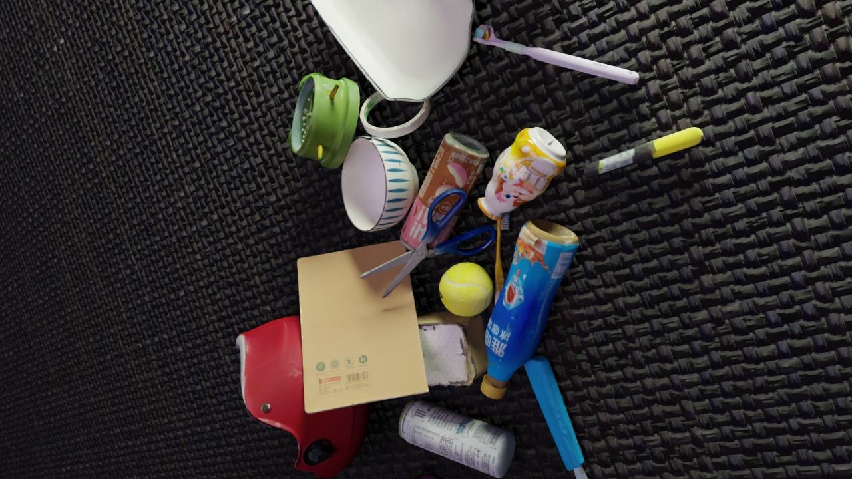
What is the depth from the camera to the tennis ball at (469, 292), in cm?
73.5
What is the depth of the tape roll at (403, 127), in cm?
74.0
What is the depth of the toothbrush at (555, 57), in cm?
65.2
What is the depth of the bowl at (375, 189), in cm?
76.2
